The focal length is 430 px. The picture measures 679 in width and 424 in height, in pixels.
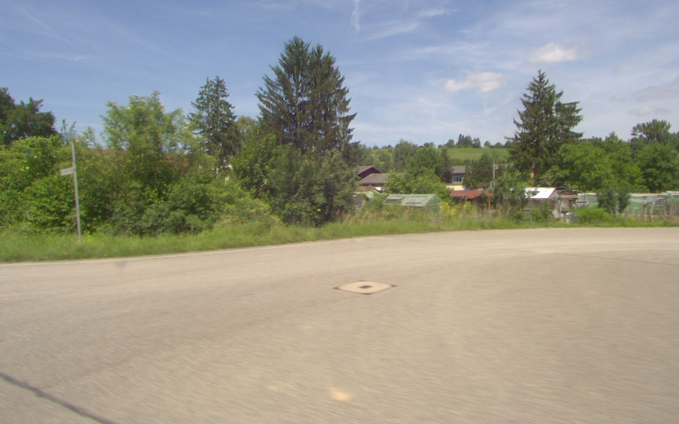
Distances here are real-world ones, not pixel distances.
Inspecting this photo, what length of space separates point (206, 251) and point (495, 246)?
842 cm

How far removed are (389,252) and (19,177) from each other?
16.5m

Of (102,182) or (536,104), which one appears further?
(536,104)

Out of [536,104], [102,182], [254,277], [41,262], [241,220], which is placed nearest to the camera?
[254,277]

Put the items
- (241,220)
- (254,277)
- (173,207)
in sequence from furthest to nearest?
(173,207)
(241,220)
(254,277)

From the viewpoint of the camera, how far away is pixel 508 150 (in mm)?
65269

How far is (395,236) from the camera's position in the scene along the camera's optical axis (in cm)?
1634

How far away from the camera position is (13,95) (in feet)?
183

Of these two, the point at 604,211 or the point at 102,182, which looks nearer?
the point at 102,182

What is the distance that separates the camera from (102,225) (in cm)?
1699

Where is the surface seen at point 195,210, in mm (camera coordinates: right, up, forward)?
(-5517, 59, 16613)

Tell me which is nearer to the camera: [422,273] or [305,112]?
[422,273]

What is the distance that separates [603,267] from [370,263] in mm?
4794

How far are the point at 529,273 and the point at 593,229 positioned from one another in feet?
46.0

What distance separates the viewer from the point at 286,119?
62.3 meters

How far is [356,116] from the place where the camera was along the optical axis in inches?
2581

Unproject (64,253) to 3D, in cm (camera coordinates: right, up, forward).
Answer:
(-666, -97, 1057)

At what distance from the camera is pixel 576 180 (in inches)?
2309

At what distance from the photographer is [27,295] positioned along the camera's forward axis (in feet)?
22.1

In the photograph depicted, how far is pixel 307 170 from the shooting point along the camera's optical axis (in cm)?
1738

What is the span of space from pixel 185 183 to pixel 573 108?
6114cm

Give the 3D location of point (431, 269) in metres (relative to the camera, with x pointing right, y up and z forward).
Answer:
(1.89, -1.13, 9.03)

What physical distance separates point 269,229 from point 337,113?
51416mm
